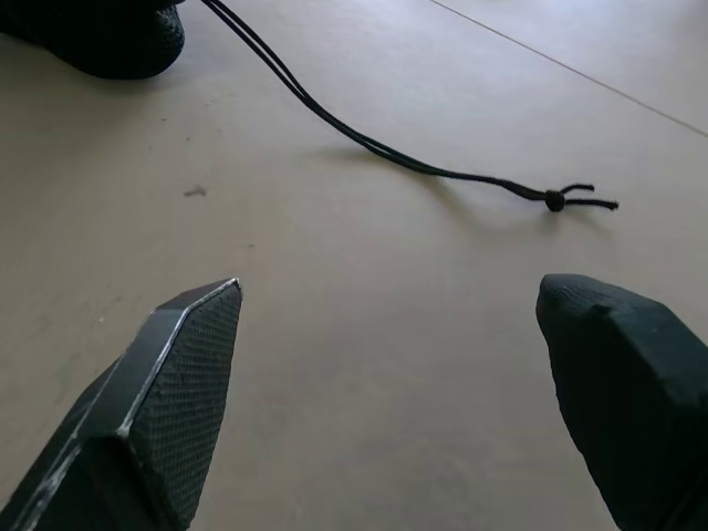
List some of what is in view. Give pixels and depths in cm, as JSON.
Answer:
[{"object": "pouch", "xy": [105, 34], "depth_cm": 19.6}]

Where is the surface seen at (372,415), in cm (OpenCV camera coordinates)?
(0.7, 4.0, 11.7)

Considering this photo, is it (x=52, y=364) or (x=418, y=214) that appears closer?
(x=52, y=364)

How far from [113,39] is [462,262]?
0.601 feet

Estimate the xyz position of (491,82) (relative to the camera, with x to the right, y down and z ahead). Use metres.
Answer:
(0.079, -0.099, 0.237)

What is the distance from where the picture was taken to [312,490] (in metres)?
0.10

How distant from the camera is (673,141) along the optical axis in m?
0.21

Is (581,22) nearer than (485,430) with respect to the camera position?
No

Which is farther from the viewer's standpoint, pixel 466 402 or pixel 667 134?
pixel 667 134

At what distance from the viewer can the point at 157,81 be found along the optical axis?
22.3 cm

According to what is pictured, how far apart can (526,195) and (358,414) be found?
11.7 cm

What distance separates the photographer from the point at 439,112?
0.22 meters

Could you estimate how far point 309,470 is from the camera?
105 mm

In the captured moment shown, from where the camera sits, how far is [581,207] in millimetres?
179

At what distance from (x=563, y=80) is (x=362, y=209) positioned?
15.6 centimetres

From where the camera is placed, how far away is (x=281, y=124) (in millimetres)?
204

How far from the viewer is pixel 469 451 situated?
10.9 centimetres

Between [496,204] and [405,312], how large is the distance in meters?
0.07
